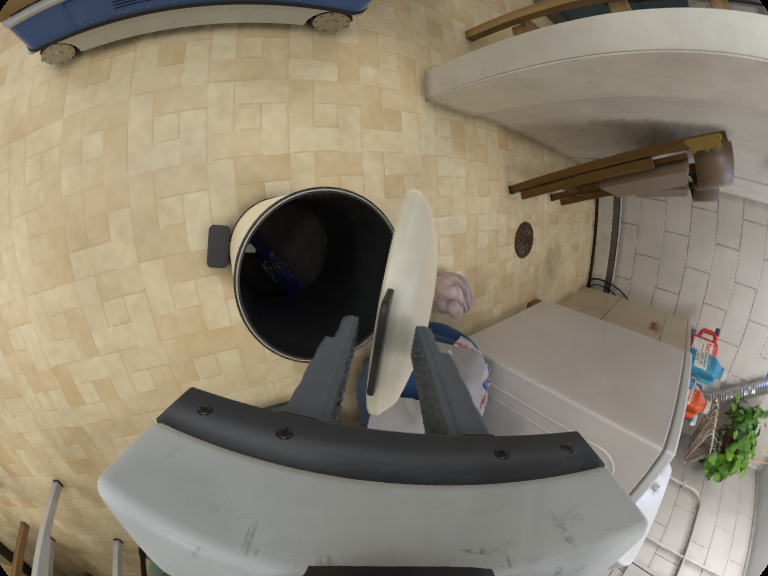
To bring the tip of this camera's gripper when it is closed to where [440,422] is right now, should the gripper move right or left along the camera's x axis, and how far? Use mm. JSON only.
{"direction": "right", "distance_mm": 21}

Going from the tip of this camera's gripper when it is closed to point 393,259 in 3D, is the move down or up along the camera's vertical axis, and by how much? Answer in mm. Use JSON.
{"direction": "up", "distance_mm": 55}

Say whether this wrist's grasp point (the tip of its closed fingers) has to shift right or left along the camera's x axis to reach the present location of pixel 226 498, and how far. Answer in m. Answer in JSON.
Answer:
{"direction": "left", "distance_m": 0.031}

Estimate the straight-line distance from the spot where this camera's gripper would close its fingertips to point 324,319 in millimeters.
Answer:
345

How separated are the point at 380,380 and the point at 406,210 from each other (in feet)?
0.441

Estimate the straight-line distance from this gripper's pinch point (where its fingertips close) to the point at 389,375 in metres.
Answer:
0.033

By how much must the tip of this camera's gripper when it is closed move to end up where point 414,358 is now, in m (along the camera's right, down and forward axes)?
(0.020, 0.012, -0.018)

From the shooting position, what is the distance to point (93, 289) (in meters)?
0.420

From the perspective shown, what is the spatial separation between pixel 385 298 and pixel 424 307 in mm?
66

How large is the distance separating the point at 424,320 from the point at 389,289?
2.60 inches

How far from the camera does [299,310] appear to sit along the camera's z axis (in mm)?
586

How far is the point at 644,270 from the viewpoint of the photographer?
1.437 m

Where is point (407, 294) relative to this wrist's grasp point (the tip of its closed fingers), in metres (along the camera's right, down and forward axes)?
(0.016, -0.031, -0.002)

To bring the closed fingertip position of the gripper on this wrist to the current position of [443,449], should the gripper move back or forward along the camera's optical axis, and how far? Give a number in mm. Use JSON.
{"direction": "back", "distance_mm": 139}

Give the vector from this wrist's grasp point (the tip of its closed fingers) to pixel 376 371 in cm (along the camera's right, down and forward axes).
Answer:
(-0.6, 1.9, -2.4)

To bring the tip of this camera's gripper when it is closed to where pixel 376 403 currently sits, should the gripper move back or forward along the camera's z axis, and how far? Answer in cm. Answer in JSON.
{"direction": "forward", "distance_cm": 2.1}

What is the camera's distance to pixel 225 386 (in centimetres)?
66.0

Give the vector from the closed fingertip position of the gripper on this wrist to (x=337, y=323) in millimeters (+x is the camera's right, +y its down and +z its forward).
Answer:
(-84, 28, 299)

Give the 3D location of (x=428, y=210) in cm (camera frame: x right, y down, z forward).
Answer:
(4.1, -7.1, 25.4)

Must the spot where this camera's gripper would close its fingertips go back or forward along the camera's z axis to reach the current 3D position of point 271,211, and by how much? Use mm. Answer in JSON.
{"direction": "forward", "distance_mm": 109}
